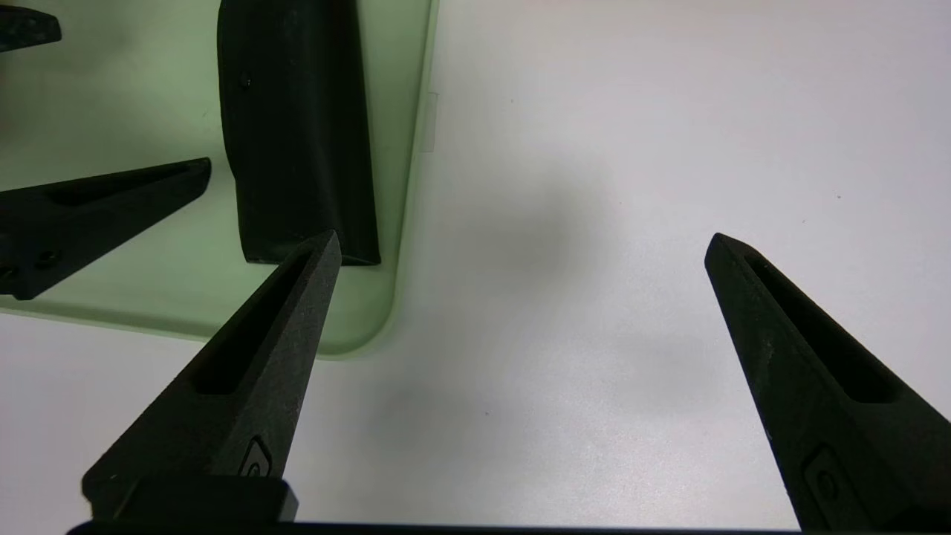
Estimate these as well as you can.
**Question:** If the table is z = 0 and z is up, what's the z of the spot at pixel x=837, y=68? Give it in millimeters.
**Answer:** About 0 mm

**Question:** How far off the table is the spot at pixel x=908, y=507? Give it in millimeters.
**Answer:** About 176 mm

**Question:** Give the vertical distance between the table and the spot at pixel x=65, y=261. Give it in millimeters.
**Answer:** About 111 mm

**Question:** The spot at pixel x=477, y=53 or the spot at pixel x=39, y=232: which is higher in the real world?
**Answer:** The spot at pixel x=39, y=232

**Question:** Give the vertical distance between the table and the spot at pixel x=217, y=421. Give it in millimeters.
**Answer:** About 178 mm

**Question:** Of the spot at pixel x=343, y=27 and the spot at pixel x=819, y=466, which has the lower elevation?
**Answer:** The spot at pixel x=343, y=27

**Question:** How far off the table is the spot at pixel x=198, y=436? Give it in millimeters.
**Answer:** About 181 mm

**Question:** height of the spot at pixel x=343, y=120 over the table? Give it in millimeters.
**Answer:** About 35 mm

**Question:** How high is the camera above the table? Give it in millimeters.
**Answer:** About 242 mm

